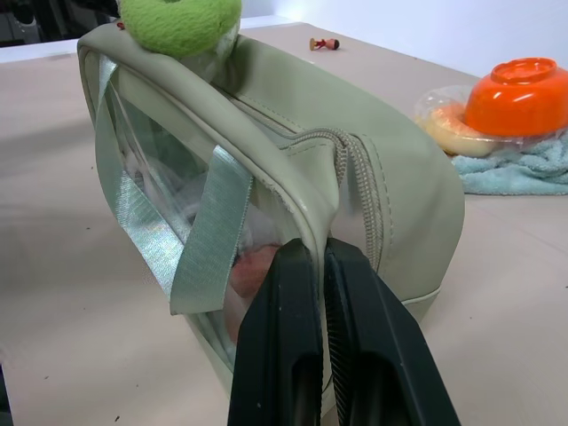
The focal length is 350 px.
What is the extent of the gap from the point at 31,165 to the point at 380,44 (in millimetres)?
712

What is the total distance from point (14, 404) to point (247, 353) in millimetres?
206

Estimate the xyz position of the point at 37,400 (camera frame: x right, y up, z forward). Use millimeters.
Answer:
(-137, -105, 193)

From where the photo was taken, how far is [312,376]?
6.2cm

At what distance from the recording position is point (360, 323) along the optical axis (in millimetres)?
66

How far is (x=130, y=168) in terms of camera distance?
20.3 centimetres

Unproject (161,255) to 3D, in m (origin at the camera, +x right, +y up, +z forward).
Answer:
(-0.061, -0.021, 0.174)

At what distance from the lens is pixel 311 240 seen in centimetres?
9.1

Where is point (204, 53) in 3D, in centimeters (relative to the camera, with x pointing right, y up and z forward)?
(-3.4, 6.8, 14.9)

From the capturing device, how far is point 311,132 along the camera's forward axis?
11.9cm

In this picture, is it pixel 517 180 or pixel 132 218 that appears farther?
pixel 517 180

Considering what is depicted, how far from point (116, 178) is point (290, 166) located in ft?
0.47

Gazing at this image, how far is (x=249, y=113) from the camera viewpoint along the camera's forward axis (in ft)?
0.50

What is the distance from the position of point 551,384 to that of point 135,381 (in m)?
0.24

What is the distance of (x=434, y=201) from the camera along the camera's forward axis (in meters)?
0.12

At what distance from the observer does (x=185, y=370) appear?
21.0 centimetres

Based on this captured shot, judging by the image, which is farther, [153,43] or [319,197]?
[153,43]

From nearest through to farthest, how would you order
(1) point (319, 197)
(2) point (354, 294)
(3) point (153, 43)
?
(2) point (354, 294) < (1) point (319, 197) < (3) point (153, 43)

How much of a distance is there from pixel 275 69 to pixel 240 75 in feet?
0.06

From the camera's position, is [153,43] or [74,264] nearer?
[153,43]

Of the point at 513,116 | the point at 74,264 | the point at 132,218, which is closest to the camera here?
the point at 132,218

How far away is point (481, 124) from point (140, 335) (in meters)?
0.39

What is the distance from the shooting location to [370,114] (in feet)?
0.45
